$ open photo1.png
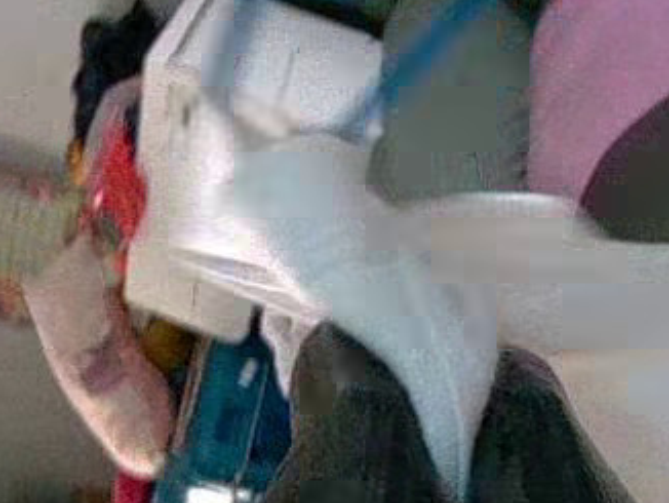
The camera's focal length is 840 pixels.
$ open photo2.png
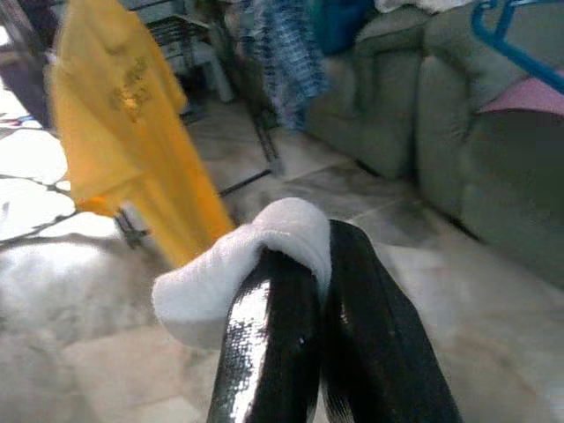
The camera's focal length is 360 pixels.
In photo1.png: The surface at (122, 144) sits 1.049 meters from the camera.
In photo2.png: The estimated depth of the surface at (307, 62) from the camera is 0.741 meters.
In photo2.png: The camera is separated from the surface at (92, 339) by 0.949 meters.
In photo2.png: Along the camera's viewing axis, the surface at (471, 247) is 1.015 meters out.
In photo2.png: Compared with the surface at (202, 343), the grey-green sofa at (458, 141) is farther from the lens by 0.794 meters.
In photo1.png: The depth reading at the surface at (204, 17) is 1.054 meters.
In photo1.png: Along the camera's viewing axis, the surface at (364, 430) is 0.066 meters out.
